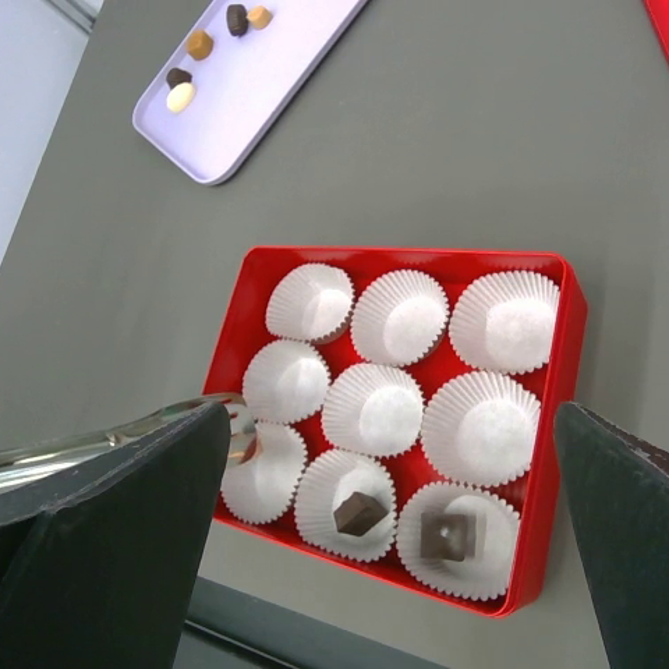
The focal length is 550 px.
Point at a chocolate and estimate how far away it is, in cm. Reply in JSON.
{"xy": [358, 512], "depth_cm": 35.2}
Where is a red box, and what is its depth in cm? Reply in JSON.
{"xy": [455, 271], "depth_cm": 37.2}
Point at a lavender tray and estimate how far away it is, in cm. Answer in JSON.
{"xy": [254, 73], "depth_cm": 58.3}
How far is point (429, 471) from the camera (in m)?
0.354
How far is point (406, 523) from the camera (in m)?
0.339
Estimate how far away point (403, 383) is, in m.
0.369
